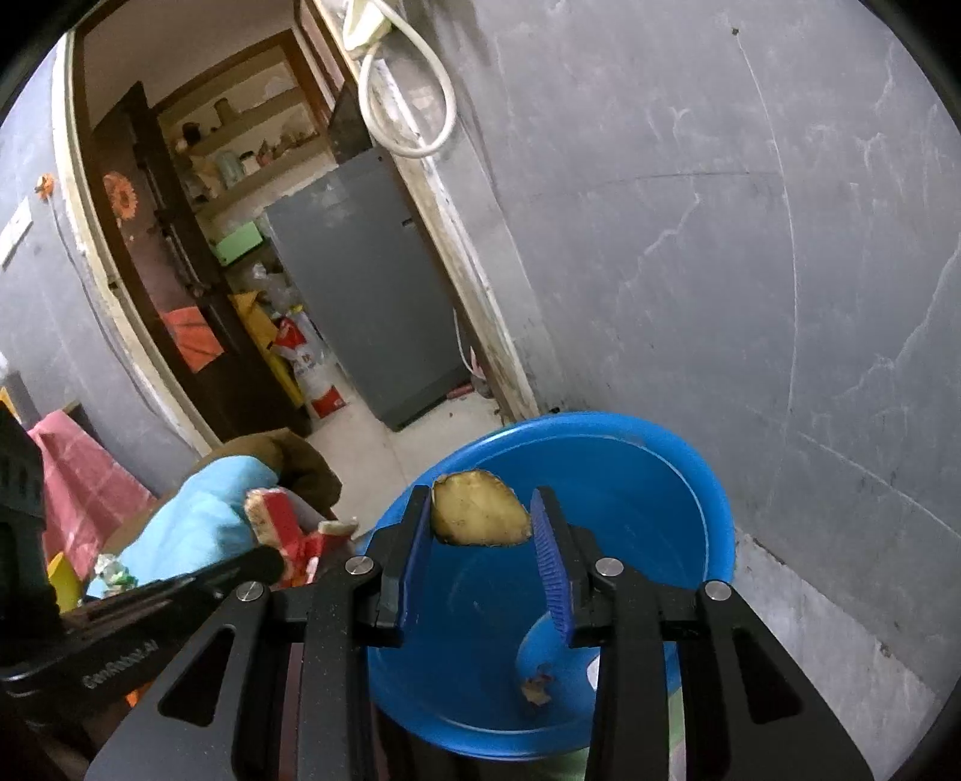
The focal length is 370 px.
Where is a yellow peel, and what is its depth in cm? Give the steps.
Pixel: (476, 509)
Opposite edges: (481, 469), (481, 546)
Apparent size = 546 − 469 = 77 px
True size ≈ 2.6 cm
Depth = focal length × true size / apparent size = 370 × 2.6 / 77 = 12.5 cm
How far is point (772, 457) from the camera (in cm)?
37.7
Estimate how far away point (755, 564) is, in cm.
44.1
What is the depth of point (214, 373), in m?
1.260
